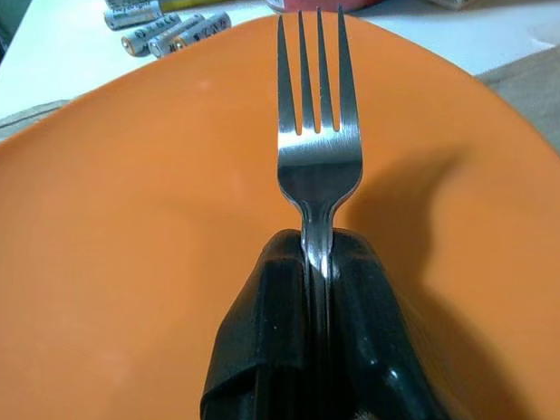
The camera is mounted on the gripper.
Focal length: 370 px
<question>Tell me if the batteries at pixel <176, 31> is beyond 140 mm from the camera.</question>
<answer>yes</answer>
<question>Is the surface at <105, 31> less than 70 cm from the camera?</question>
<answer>yes</answer>
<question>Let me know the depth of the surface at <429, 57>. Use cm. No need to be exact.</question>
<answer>17 cm</answer>
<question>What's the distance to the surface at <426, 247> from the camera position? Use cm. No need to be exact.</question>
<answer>11 cm</answer>
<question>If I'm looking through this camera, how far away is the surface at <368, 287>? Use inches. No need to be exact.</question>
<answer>3 in</answer>
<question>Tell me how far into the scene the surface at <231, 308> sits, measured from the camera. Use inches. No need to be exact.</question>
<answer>3 in</answer>
